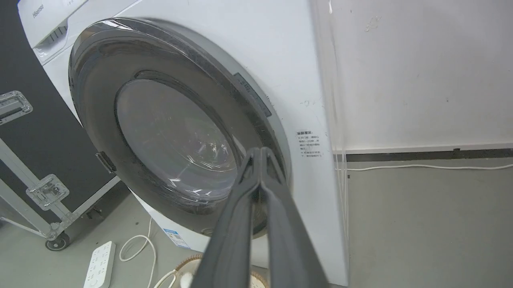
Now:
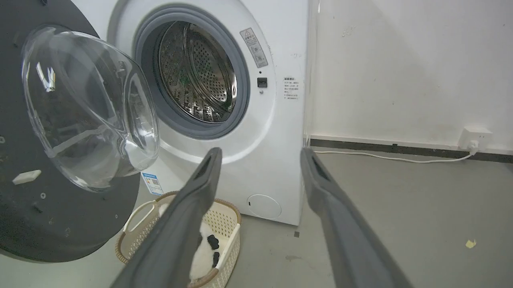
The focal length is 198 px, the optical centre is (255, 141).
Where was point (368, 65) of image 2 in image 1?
[406, 60]
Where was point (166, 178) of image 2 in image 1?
[187, 236]
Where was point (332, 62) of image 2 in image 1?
[358, 65]
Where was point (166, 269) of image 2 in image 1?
on the gripper
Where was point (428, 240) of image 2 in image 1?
out of view
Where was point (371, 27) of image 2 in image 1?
[402, 13]
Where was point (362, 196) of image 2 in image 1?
[427, 229]
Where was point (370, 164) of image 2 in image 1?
[428, 180]
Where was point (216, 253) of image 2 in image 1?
out of view
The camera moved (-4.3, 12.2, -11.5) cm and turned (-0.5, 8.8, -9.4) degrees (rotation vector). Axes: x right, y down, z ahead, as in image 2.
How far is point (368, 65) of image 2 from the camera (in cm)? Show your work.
Same point in image 1: (406, 60)
Lens distortion: small
Without the rotation = (406, 60) rotated by (0.5, -8.8, 9.4) degrees = (373, 87)
Disparity in y = 87 - 65 = 22 px
Pixels from centre = 87 - 141 = -54 px
Depth = (focal length × move down - pixels from centre × move ahead) / disparity = (198 × 12.2 - (-54) × (-11.5)) / 22 = (2415.6 - 621) / 22 = 1794.6 / 22 = 81.6 cm
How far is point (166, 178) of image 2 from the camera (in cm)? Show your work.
Same point in image 1: (187, 236)
Lens distortion: small
Without the rotation = (187, 236) rotated by (0.5, -8.8, 9.4) degrees = (135, 225)
Disparity in y = 225 - 178 = 47 px
Pixels from centre = 225 - 141 = 84 px
Depth = (focal length × move down - pixels from centre × move ahead) / disparity = (198 × 12.2 - 84 × (-11.5)) / 47 = (2415.6 - (-966)) / 47 = 3381.6 / 47 = 71.9 cm
